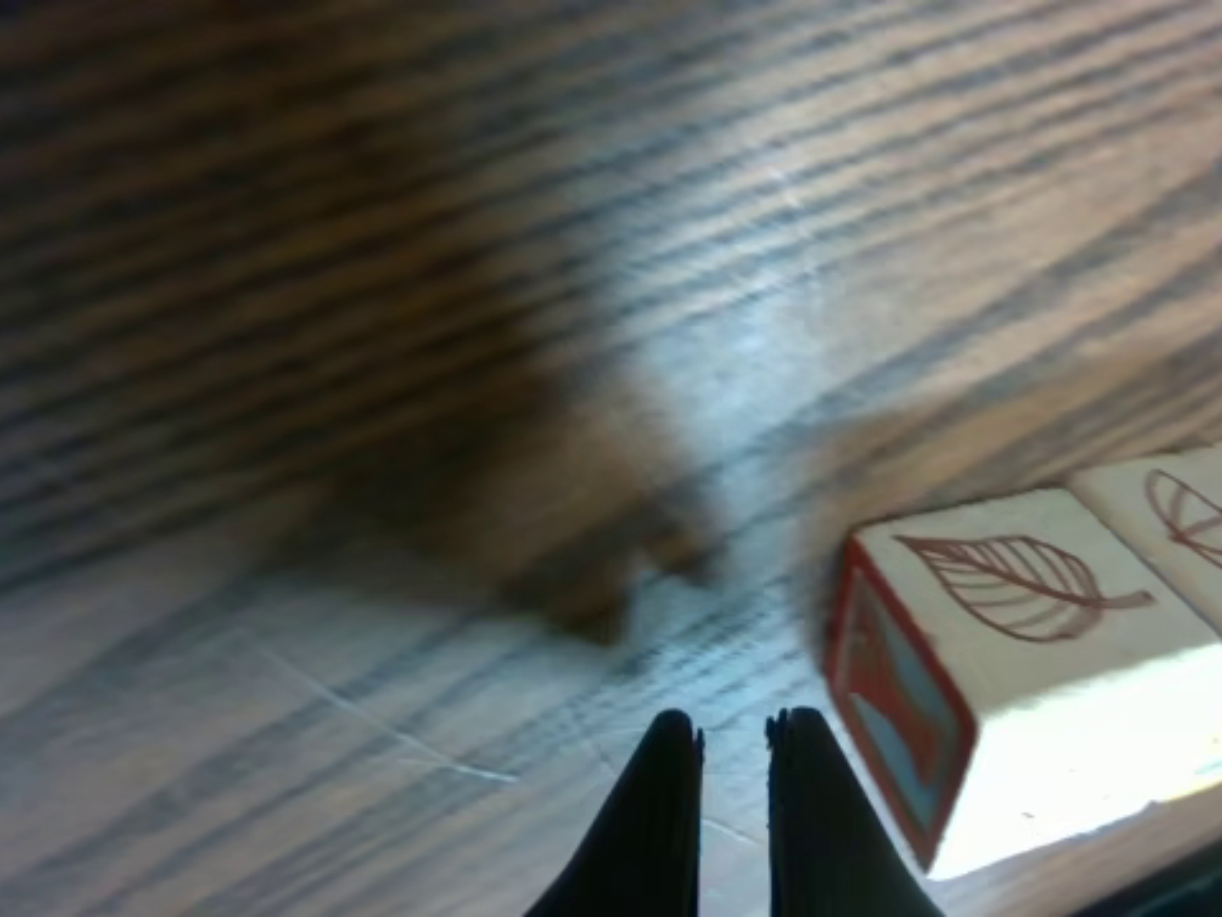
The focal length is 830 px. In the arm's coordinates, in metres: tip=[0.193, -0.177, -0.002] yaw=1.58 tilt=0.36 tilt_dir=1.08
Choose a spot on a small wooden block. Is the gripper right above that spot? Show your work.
Small wooden block: pixel (1024, 666)
Where the gripper would land: (688, 674)
Gap right in the picture ~ 0.028 m
Gap up in the picture ~ 0.019 m
Picture right, in the arm's axes = (cos(yaw), sin(yaw)) = (cos(1.58), sin(1.58)) = (-0.009, 1.000)
Picture up, in the arm's axes = (-sin(yaw), cos(yaw)) = (-1.000, -0.009)
Move = gap right * picture right + gap up * picture up = 0.028 * (-0.009, 1.000) + 0.019 * (-1.000, -0.009) = (-0.019, 0.028) m
Target = tip + move = (0.193, -0.177) + (-0.019, 0.028) = (0.174, -0.149) m
Distance to move = sqrt((-0.019)**2 + 0.028**2) = 0.034 m
Lined up (within 0.02 m)? 0.034 >= 0.02, so no
